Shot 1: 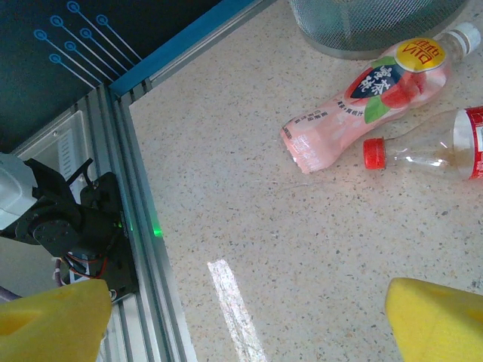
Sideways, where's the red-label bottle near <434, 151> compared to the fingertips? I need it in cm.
right by 16.3 cm

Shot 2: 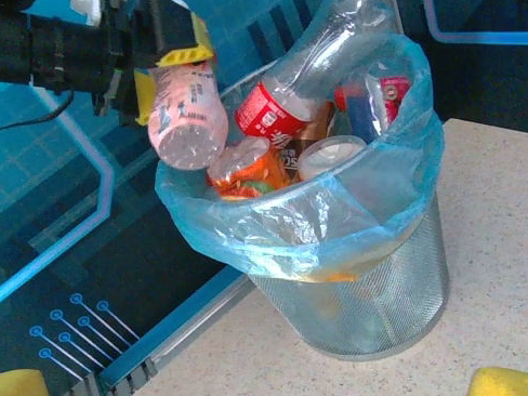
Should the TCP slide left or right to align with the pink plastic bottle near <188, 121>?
left

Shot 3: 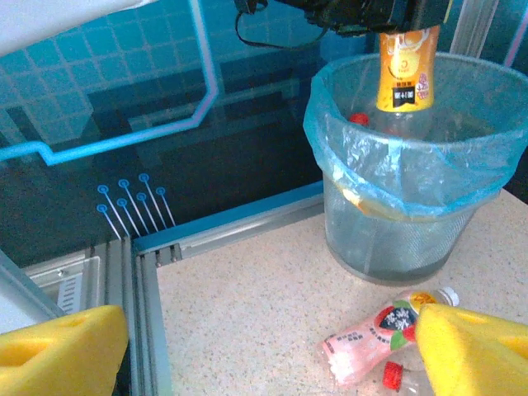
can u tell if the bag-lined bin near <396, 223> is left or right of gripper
right

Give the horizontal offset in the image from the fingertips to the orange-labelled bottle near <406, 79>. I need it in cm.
right by 14.4 cm

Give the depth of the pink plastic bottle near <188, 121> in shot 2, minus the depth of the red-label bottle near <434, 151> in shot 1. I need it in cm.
9.2 cm

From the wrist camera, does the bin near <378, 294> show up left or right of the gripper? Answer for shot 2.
right

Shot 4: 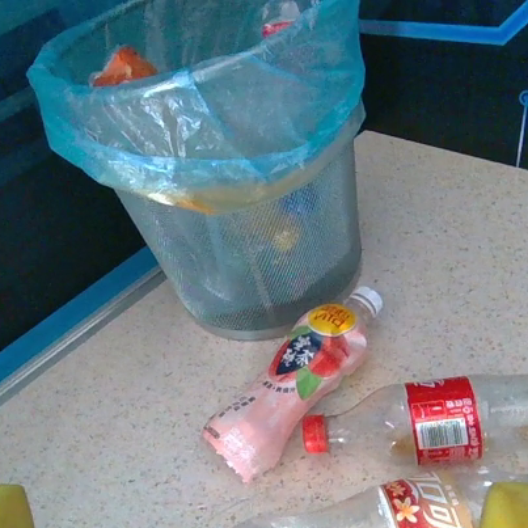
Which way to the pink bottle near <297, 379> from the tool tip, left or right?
right

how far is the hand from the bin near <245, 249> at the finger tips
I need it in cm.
36.1 cm

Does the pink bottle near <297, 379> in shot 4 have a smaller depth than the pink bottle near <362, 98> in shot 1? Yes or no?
no

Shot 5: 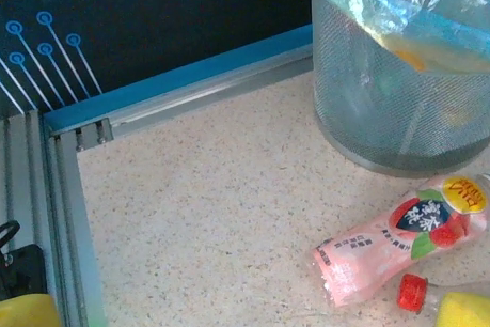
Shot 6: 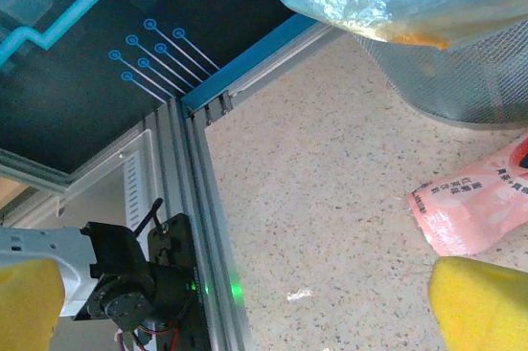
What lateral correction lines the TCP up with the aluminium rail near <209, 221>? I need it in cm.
left by 4.0 cm

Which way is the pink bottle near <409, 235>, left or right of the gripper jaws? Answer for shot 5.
right

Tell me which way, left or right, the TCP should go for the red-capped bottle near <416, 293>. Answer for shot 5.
right

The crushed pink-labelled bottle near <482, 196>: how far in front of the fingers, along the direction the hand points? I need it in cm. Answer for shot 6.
14.8 cm

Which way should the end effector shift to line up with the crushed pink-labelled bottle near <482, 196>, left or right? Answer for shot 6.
right

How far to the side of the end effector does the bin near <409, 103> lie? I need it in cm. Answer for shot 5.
right by 14.6 cm

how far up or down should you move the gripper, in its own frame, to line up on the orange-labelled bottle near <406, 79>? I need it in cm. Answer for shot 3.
up by 3.8 cm

